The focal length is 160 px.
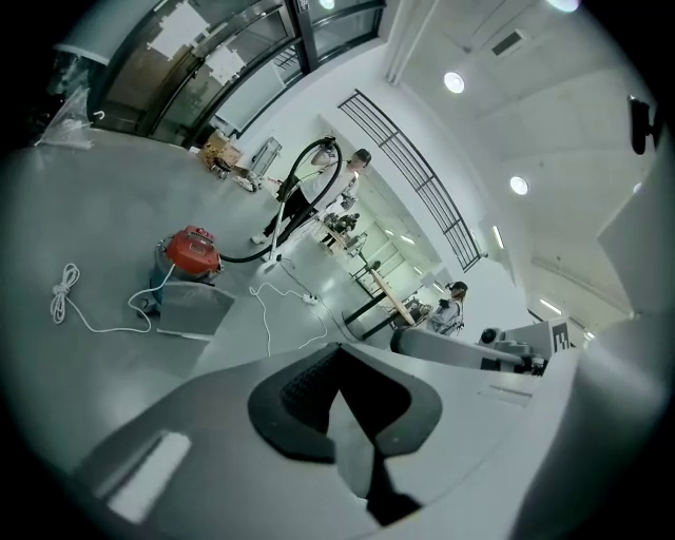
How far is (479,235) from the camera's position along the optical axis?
427.0 centimetres

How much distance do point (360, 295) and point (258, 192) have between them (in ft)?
11.11

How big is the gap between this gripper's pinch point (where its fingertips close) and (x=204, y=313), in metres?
0.73

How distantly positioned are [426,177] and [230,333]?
513.9cm

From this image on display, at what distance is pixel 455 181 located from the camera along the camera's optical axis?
3668 mm

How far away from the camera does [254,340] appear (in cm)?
93.5

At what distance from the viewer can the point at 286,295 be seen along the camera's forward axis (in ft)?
5.14

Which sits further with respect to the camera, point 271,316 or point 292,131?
point 292,131

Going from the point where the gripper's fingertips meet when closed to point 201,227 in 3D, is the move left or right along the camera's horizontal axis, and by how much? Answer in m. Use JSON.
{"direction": "left", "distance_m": 1.230}

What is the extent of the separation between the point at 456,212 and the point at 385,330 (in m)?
3.98

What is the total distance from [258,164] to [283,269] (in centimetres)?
295.0

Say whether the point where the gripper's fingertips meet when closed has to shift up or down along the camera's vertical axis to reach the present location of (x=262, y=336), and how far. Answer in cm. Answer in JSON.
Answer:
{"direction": "down", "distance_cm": 42.8}

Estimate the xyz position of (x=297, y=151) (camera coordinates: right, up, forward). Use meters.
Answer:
(-1.186, 3.538, 4.150)

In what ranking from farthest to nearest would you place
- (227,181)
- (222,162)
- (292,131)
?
(292,131) > (227,181) > (222,162)

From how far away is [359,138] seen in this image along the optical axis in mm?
3427

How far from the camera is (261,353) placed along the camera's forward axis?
89.9 cm

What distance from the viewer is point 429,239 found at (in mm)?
4318

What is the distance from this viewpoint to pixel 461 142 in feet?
10.38

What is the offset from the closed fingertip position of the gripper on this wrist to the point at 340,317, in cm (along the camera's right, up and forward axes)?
(3.4, -64.6, 204.8)

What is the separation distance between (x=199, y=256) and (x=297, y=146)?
488.1 centimetres

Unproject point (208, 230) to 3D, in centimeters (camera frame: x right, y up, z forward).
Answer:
(-119.1, 34.6, 122.5)

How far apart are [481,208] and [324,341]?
233.96 inches

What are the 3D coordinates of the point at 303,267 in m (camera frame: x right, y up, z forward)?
(-0.517, 0.006, 2.403)

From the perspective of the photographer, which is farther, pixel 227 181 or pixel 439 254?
pixel 439 254

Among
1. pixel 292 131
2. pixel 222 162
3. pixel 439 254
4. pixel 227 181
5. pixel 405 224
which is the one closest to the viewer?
pixel 222 162

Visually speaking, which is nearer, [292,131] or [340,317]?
[340,317]

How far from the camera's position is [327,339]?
62.57 inches
